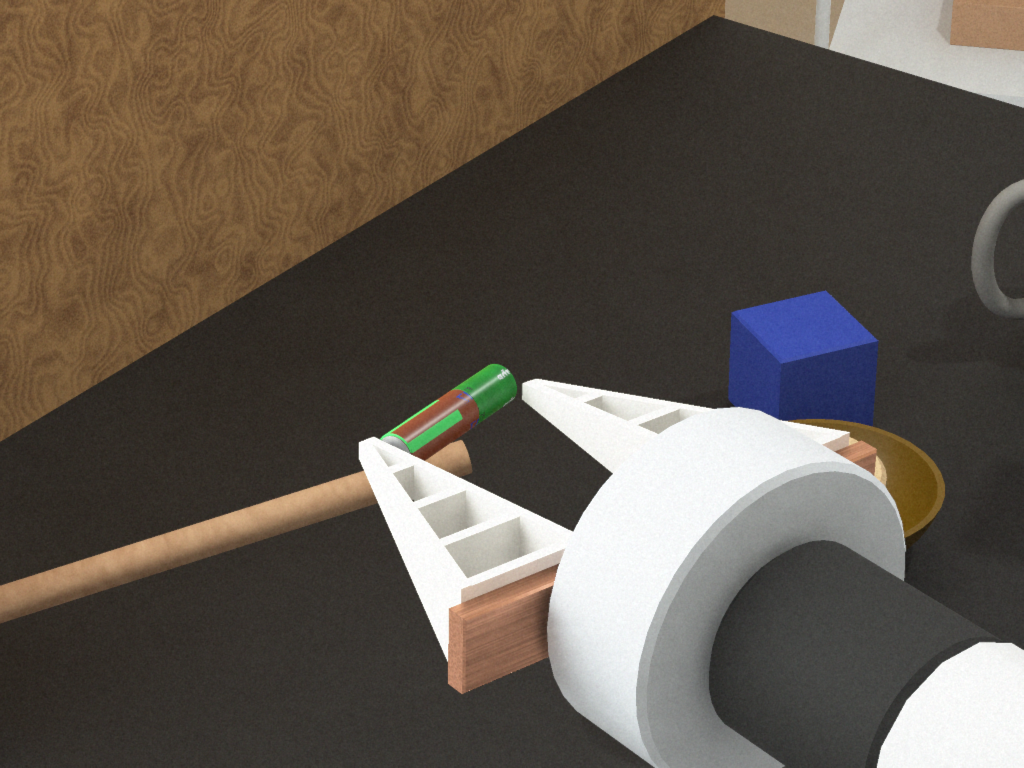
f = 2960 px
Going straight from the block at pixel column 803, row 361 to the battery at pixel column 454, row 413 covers sixty-one centimetres.
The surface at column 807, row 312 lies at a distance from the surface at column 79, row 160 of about thirty-three centimetres.
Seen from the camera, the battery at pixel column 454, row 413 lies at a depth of seventy-one centimetres.
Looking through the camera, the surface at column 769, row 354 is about one hundred thirty centimetres away.
